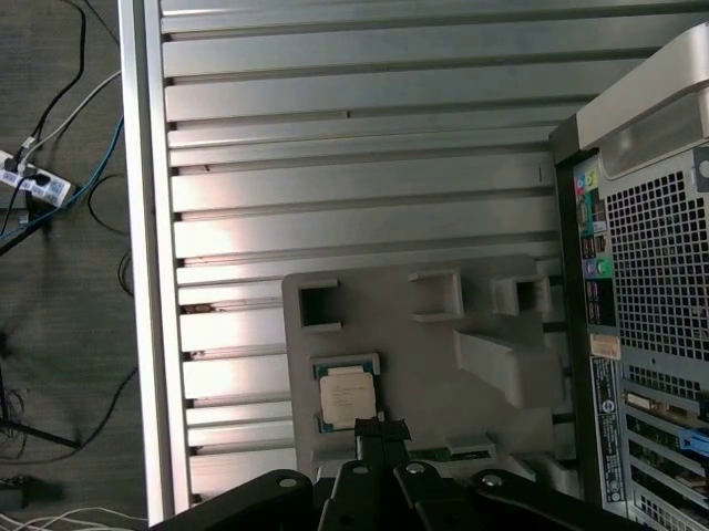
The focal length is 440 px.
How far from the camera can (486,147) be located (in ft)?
1.250

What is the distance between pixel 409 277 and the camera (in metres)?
0.361

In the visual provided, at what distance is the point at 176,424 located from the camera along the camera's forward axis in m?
0.363

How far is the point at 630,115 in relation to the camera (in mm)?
267

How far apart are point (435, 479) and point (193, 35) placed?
0.406m

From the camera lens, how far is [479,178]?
0.380m

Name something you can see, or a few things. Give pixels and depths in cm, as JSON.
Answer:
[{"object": "cpu", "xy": [347, 396], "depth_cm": 34.8}, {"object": "rail", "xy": [139, 254], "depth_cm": 36.6}, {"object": "case wall", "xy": [643, 276], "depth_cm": 29.0}, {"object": "slatted metal table", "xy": [355, 144], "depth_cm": 37.8}]

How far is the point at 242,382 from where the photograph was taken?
36.8cm

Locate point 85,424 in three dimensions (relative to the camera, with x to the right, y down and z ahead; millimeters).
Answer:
(-713, 408, 1151)

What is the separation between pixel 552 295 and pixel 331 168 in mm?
220

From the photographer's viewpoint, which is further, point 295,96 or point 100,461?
point 100,461

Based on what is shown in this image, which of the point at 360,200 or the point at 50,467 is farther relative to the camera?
the point at 50,467

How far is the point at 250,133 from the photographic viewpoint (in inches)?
14.79

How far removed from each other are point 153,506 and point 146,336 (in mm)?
140

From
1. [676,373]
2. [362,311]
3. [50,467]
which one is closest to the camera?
[676,373]

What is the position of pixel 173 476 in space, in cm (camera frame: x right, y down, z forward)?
(-15.1, 17.1, 36.2)

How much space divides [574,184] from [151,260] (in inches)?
14.19

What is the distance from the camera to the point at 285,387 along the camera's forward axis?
1.208 ft
